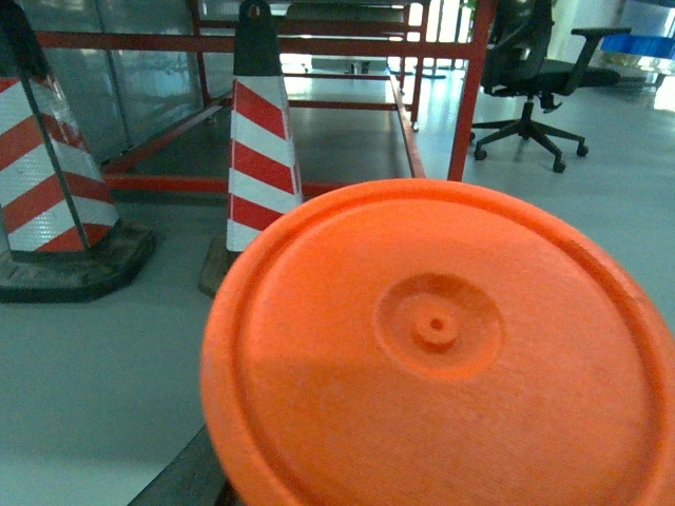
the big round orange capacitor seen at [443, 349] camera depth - 77 millimetres
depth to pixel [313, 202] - 80 millimetres
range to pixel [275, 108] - 971 millimetres
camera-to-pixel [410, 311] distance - 82 millimetres
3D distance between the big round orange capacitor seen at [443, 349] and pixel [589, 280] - 29 millimetres
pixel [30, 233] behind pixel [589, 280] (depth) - 967 millimetres
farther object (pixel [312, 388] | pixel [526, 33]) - Pixel [526, 33]
